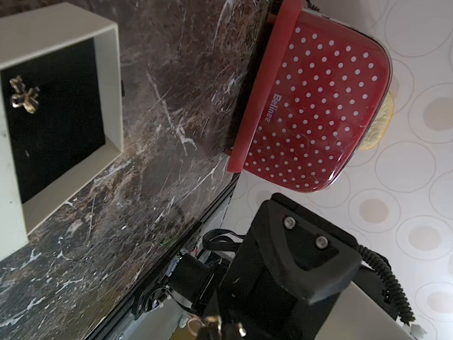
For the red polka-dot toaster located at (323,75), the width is 7.0 in.
